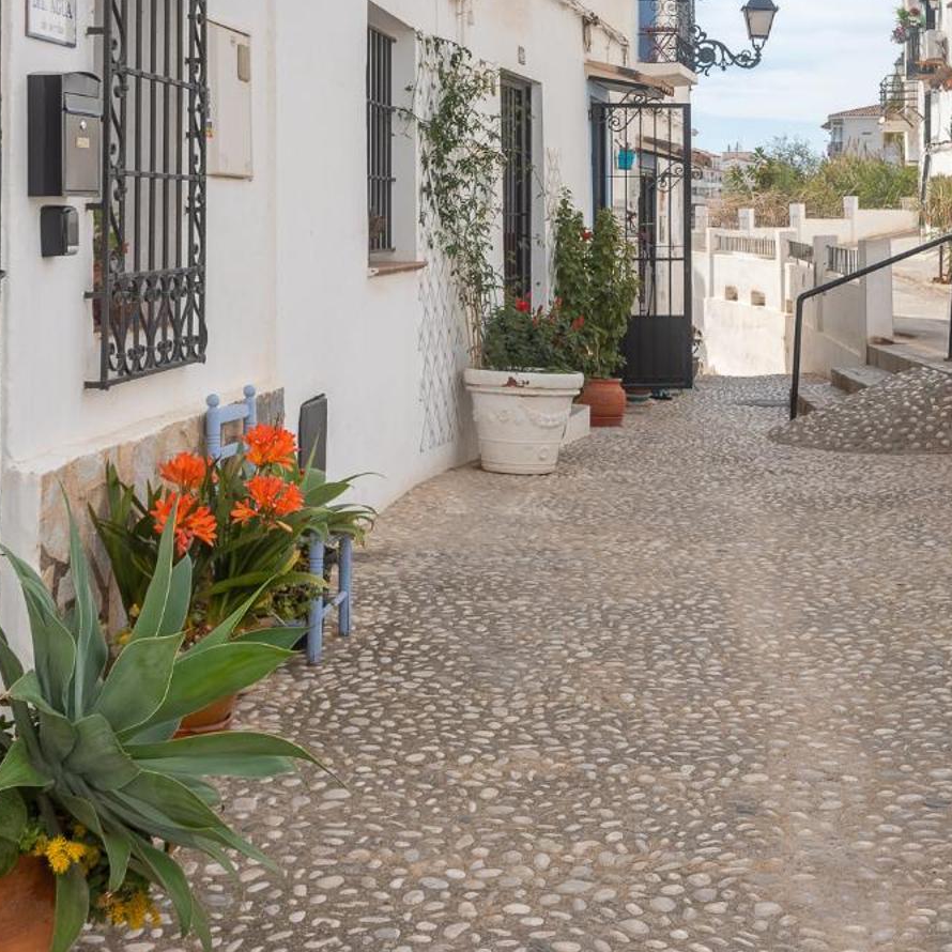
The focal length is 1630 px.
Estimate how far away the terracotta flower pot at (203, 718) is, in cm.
468.4
